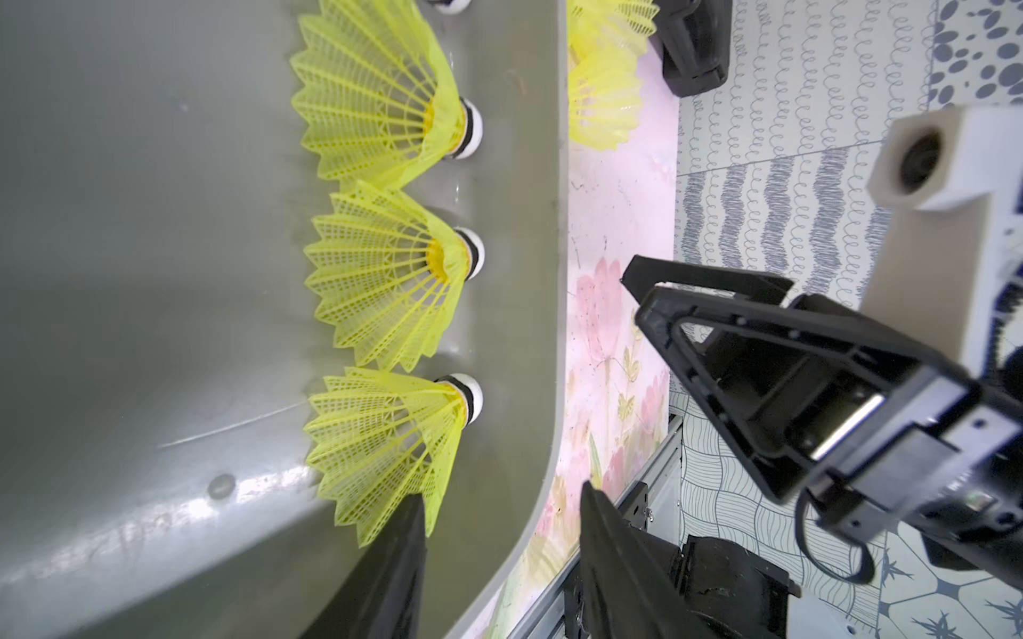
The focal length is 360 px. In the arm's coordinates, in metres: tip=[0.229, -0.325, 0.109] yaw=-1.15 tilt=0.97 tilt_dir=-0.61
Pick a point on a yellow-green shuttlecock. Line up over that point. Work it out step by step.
Yellow-green shuttlecock: at (385, 431)
Where the gripper would land: (339, 436)
Offset right in the picture ≈ 0.020 m
Offset up in the picture ≈ -0.004 m
Picture right, in the arm's axes = (cos(yaw), sin(yaw)) = (cos(-1.15), sin(-1.15)) = (0.408, -0.913)
Picture up, in the arm's axes = (-sin(yaw), cos(yaw)) = (0.913, 0.408)
Move = offset right × picture right + offset up × picture up = 0.020 × (0.408, -0.913) + (-0.004) × (0.913, 0.408) = (0.005, -0.020) m
New position = tip + move = (0.229, -0.325) + (0.005, -0.020) = (0.234, -0.345) m
Distance to move = √(0.005² + (-0.020)²) = 0.021 m
Already lined up (within 0.02 m)? 0.021 ≥ 0.02, so no
